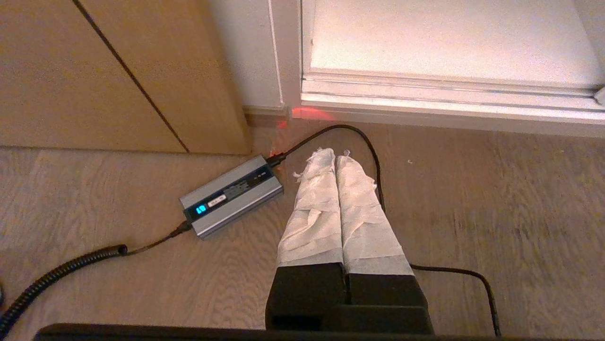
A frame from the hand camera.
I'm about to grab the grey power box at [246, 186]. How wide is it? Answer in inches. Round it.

about 4 in

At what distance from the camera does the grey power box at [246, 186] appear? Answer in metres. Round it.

about 0.71 m

